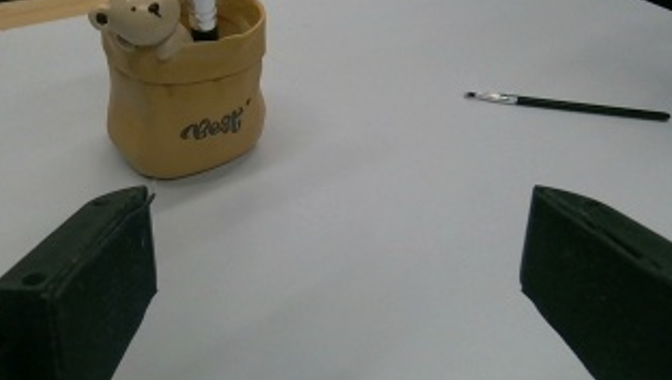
depth of the thin black paintbrush @ [567, 106] (mm):
350
camera range to the tan pot @ [183, 89] (mm):
206
camera-to-point [602, 3] distance (mm):
518
point [668, 151] camera depth (mm):
332
point [552, 108] camera range (mm):
350
viewer distance to point [226, 117] (mm):
228
camera range to point [153, 91] (mm):
203
